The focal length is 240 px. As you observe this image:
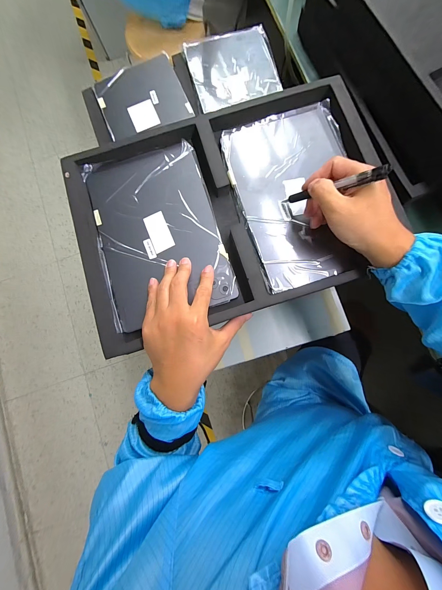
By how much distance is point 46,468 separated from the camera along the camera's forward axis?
1.042 m

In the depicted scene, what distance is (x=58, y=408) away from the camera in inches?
42.82

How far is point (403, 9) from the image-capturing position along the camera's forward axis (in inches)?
14.72

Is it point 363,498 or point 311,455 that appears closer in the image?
point 363,498

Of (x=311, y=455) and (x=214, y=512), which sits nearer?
(x=214, y=512)

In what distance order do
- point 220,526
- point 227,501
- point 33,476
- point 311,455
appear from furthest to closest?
point 33,476 → point 311,455 → point 227,501 → point 220,526

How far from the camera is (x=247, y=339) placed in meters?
0.536

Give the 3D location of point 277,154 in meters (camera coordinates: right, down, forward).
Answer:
(0.087, -0.216, 0.371)

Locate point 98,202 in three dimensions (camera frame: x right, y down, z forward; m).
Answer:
(-0.182, -0.138, 0.359)

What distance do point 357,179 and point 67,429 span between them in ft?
4.421

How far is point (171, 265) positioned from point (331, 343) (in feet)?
1.643

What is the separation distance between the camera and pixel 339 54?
434mm

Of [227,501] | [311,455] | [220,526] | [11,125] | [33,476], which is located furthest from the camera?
[11,125]

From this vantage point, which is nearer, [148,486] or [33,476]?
[148,486]

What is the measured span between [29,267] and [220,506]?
1352 mm

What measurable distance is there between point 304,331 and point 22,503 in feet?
4.491

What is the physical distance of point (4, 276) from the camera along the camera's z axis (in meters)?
1.183

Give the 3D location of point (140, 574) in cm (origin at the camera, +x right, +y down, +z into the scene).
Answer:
(-6.3, 21.8, 18.8)

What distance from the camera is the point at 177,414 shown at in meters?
0.278

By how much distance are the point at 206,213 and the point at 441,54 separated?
40.8 cm

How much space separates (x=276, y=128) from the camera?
378 mm

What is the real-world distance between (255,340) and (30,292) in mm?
1186

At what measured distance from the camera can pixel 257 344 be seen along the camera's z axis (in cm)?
53.4
